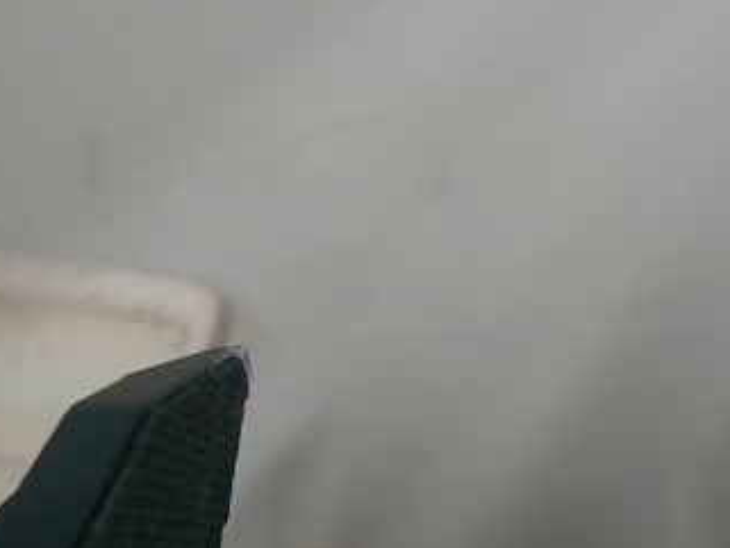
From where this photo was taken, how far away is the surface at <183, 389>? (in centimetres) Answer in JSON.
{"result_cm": 8.4}
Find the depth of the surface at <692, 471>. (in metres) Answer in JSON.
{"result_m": 0.146}
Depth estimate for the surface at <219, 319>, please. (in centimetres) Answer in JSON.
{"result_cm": 17.4}
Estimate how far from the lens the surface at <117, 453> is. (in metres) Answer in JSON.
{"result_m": 0.073}
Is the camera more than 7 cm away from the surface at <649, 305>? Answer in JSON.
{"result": true}
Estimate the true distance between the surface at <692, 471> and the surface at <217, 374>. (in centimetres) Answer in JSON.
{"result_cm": 9.0}
